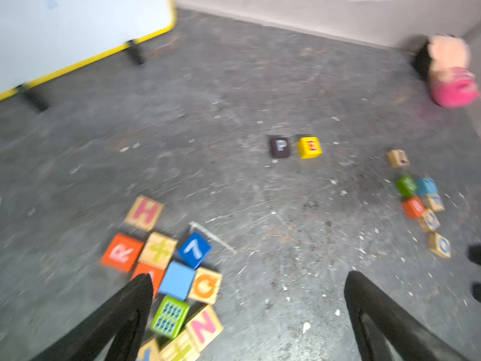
<question>Would you mind estimating how wide the green block located at (x=168, y=321) is? Round it.</question>
<answer>3 cm or so.</answer>
<question>What does the blue block located at (x=178, y=277) measure across? Round it.</question>
<answer>Close to 3 cm.</answer>
<question>What's the 3D distance the green block located at (x=168, y=321) to the blue block located at (x=178, y=277)? Round it.</question>
<answer>Just about 4 cm.</answer>
